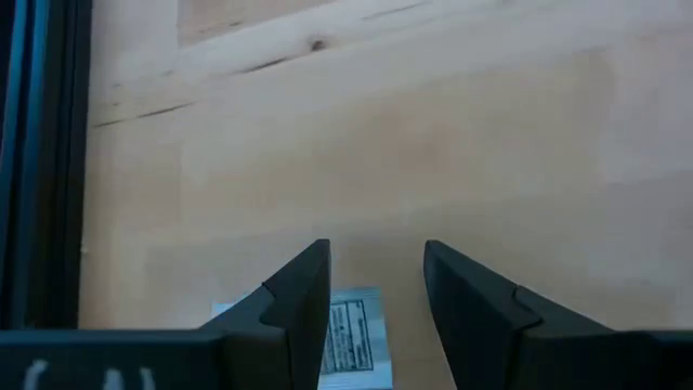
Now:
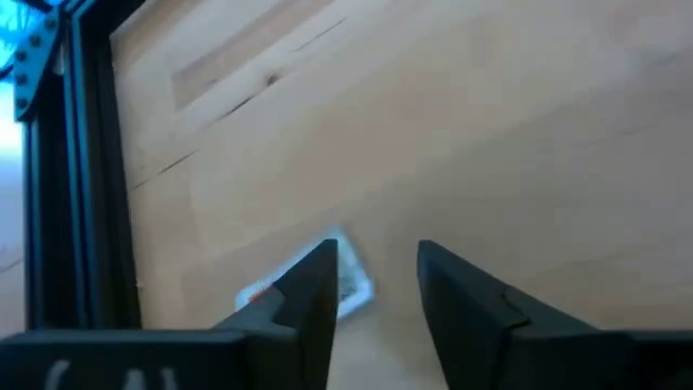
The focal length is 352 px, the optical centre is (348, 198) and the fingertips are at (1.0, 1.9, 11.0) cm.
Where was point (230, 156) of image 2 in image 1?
[240, 123]
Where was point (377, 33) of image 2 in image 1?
[463, 33]
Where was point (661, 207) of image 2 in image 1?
out of view
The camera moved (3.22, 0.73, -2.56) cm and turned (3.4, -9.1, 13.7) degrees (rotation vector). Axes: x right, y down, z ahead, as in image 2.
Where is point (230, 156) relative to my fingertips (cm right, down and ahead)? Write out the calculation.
In image 1: (240, 123)
Lens distortion: small
With the camera's turn undone = (240, 123) rotated by (-3.4, 9.1, -13.7) degrees = (288, 167)
Shift in x = 288 - 230 = 58 px
Pixels from centre = 288 - 348 = -60 px
Depth = (focal length * move right - pixels from centre * move ahead) / shift = (352 * 3.22 - (-60) * (-2.56)) / 58 = (1133.44 - 153.6) / 58 = 979.84 / 58 = 16.9 cm
Right of the camera = (x - centre x) * depth / focal length = (230 - 348) * 16.9 / 352 = -5.7 cm
Down from the camera = (y - centre y) * depth / focal length = (156 - 198) * 16.9 / 352 = -2.0 cm
From the fingertips = (right, down, depth) - fingertips = (-5.7, -2.0, 16.9) - (1.0, 1.9, 11.0) = (-6.7, -3.9, 5.9) cm
Would closing now pinch that exact spot? no
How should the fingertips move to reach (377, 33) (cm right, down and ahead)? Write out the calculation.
In image 1: (463, 33)
Lens distortion: small
With the camera's turn undone = (463, 33) rotated by (-3.4, 9.1, -13.7) degrees = (481, 19)
Shift in x = 481 - 377 = 104 px
Pixels from centre = 481 - 348 = 133 px
Depth = (focal length * move right - pixels from centre * move ahead) / shift = (352 * 3.22 - 133 * (-2.56)) / 104 = (1133.44 - (-340.48)) / 104 = 1473.92 / 104 = 14.2 cm
Right of the camera = (x - centre x) * depth / focal length = (377 - 348) * 14.2 / 352 = 1.2 cm
Down from the camera = (y - centre y) * depth / focal length = (33 - 198) * 14.2 / 352 = -6.7 cm
From the fingertips = (right, down, depth) - fingertips = (1.2, -6.7, 14.2) - (1.0, 1.9, 11.0) = (0.2, -8.6, 3.2) cm
Would closing now pinch that exact spot? no
